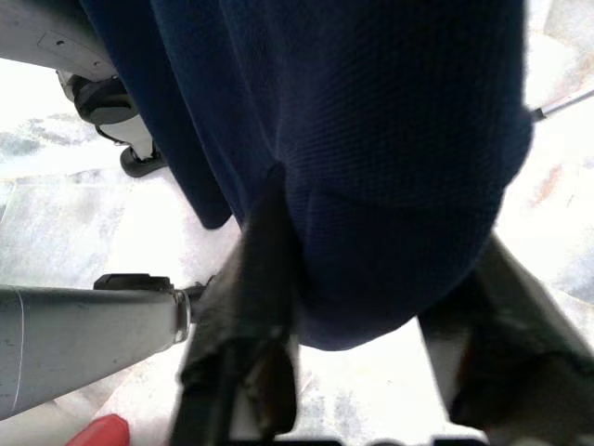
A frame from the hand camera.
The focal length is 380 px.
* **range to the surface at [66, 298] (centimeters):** 23.9
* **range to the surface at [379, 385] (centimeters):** 71.4
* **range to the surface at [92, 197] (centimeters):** 78.1
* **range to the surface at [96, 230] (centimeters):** 76.9
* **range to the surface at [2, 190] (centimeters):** 78.3
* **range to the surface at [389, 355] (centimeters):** 72.2
